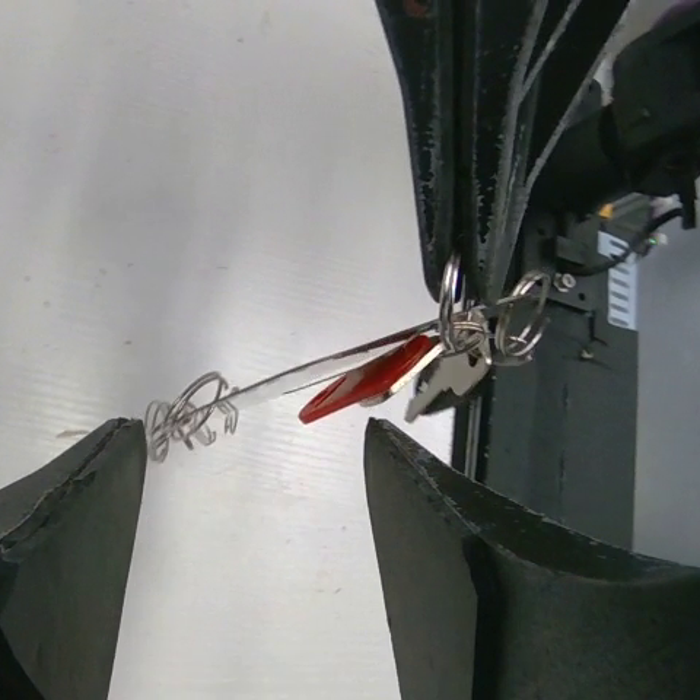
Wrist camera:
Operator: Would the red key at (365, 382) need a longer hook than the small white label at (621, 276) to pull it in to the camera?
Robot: no
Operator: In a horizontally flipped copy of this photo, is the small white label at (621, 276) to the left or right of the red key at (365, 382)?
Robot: left
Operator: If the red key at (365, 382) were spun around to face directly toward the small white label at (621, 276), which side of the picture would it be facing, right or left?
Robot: right
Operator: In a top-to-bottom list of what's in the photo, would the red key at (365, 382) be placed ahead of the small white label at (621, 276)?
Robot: no
